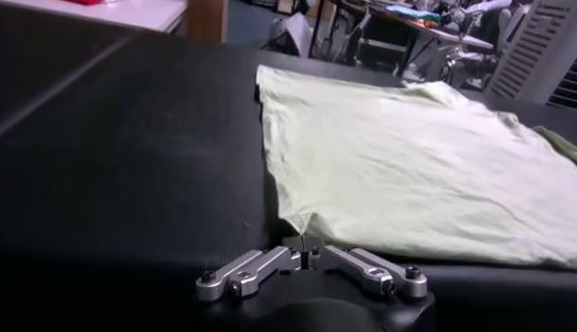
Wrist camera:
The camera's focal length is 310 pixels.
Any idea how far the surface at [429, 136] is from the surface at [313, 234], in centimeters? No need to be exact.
The vector from the surface at [429, 136] to the surface at [313, 234] has a length of 31 cm.
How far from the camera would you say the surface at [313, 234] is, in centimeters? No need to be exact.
The range from the camera to the surface at [313, 234] is 27 cm.
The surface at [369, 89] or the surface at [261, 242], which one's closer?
In the depth comparison of the surface at [261, 242] and the surface at [369, 89], the closer one is the surface at [261, 242].
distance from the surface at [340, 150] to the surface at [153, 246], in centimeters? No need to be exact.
The distance separating the surface at [340, 150] and the surface at [153, 246] is roughly 25 cm.
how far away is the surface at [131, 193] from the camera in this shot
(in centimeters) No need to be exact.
The surface at [131, 193] sits 26 cm from the camera.
